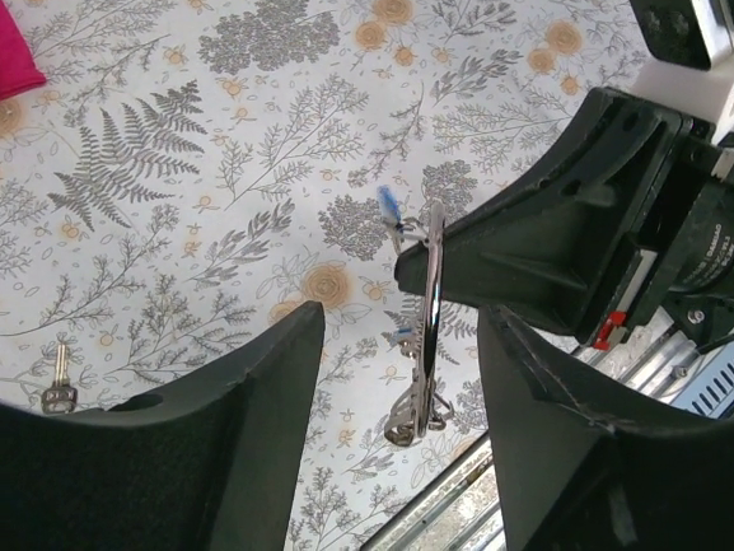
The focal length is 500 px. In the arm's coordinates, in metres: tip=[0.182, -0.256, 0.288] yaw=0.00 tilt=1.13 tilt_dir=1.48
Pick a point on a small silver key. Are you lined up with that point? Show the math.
Small silver key: at (60, 397)
Where the gripper would land if it went straight down: (341, 353)
Offset right in the picture ≈ -0.211 m
Offset up in the picture ≈ -0.036 m
Picture right, in the arm's axes = (cos(yaw), sin(yaw)) = (cos(0.00), sin(0.00)) = (1.000, 0.000)
Picture up, in the arm's axes = (-sin(yaw), cos(yaw)) = (0.000, 1.000)
Move = offset right × picture right + offset up × picture up = -0.211 × (1.000, 0.000) + (-0.036) × (0.000, 1.000) = (-0.211, -0.036) m
New position = tip + move = (0.182, -0.256) + (-0.211, -0.036) = (-0.029, -0.292) m
Distance to move = √((-0.211)² + (-0.036)²) = 0.214 m
Lined up (within 0.02 m)? 0.214 ≥ 0.02, so no
